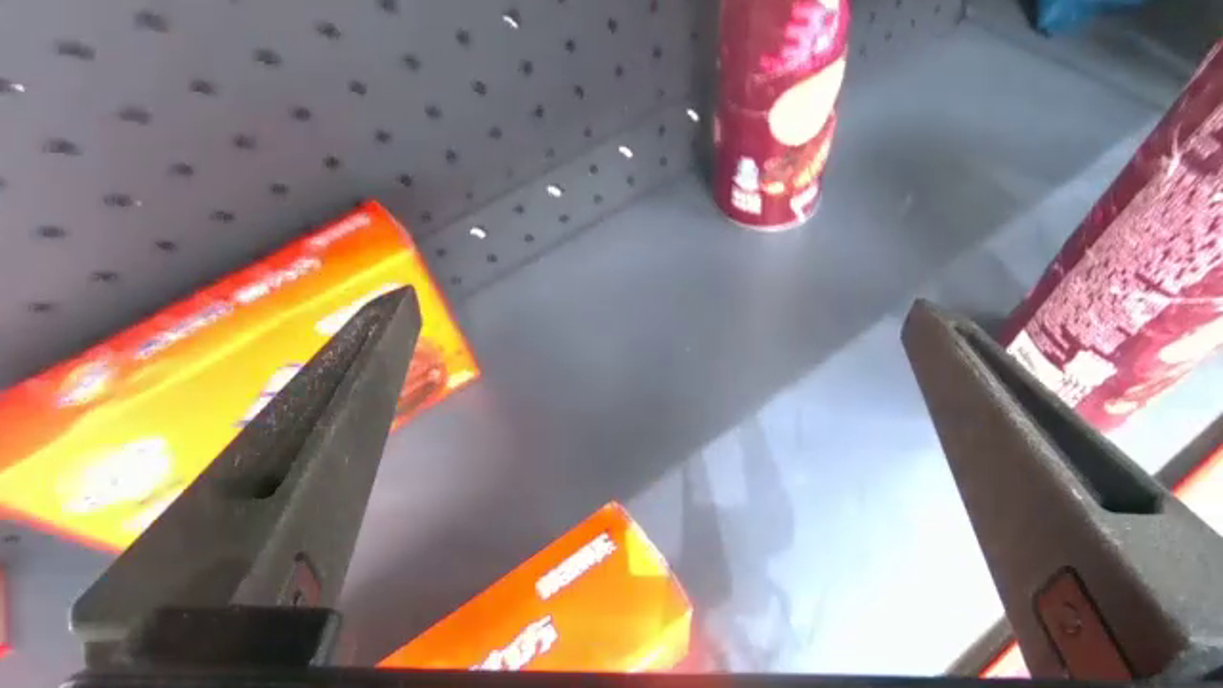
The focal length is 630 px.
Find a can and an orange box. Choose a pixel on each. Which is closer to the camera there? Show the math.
Can: pixel (784, 50), depth ~ 28.1 cm
Orange box: pixel (121, 421), depth ~ 22.1 cm
Depths: 22.1 < 28.1
Closer to the camera: orange box
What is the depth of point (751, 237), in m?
0.367
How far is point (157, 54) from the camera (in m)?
0.188
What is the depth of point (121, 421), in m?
0.221
